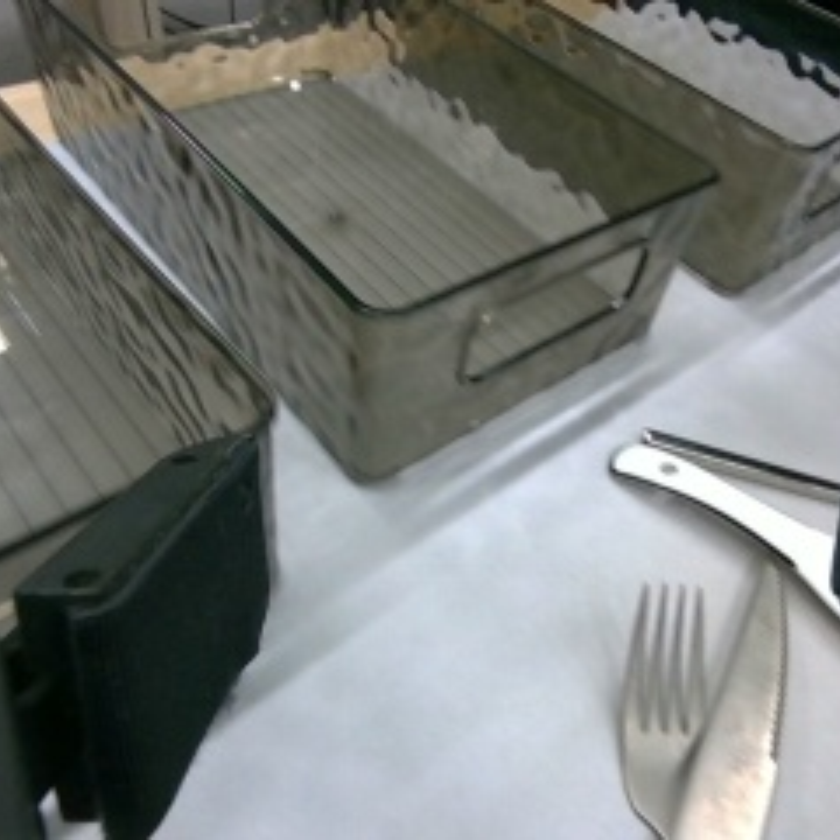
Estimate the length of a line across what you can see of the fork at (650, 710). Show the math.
Actual size ≈ 2.3 cm
Edge pixels: (624, 710), (701, 710)
Size in pixels = 701 − 624 = 77 px
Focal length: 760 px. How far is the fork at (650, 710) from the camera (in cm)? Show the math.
Distance from the camera = focal length × actual size / size in pixels = 760 × 2.3 / 77 = 22.7 cm
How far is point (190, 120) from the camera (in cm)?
37.2
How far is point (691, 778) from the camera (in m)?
0.203
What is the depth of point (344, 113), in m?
0.398
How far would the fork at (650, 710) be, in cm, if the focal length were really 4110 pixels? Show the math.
Distance from the camera = focal length × actual size / size in pixels = 4110 × 2.3 / 77 = 122.8 cm
